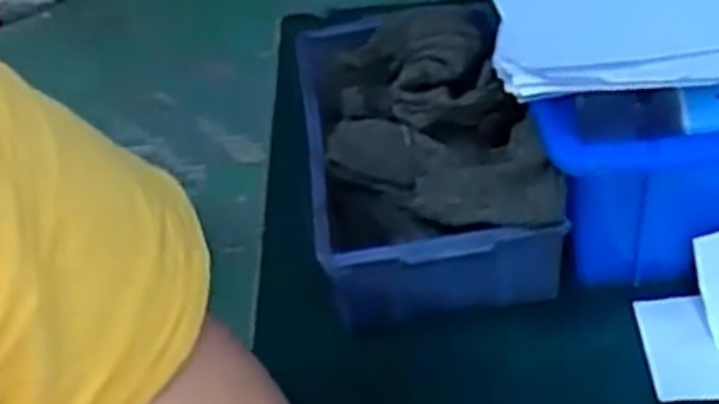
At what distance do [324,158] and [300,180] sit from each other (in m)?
0.021

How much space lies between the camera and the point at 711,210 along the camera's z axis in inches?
14.26

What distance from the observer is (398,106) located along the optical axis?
0.421 m

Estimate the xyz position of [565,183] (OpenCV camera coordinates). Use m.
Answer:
(0.074, -0.007, 0.349)

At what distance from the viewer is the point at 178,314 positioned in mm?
255

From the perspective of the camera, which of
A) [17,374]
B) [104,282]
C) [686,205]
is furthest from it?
[686,205]

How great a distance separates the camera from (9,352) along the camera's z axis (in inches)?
7.88

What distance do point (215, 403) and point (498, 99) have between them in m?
0.181

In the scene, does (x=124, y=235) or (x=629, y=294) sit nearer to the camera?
(x=124, y=235)

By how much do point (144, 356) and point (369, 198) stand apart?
0.176 metres

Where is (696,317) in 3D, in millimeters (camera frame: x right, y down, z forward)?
(137, 47, 389)

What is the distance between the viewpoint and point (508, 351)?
0.380 m

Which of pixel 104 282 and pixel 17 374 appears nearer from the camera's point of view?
pixel 17 374

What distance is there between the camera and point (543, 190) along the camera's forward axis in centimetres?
35.3

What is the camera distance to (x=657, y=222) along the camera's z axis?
0.366 m

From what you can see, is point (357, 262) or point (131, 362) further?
point (357, 262)

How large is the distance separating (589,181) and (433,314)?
0.085 metres

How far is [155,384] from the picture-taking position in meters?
0.257

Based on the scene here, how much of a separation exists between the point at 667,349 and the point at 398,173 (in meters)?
0.129

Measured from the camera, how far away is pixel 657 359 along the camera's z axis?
1.207 ft

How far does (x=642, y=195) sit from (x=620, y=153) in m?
0.025

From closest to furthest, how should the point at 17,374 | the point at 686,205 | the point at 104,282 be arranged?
the point at 17,374, the point at 104,282, the point at 686,205

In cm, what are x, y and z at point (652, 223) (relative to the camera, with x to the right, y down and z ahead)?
(11.2, 0.8, 36.7)
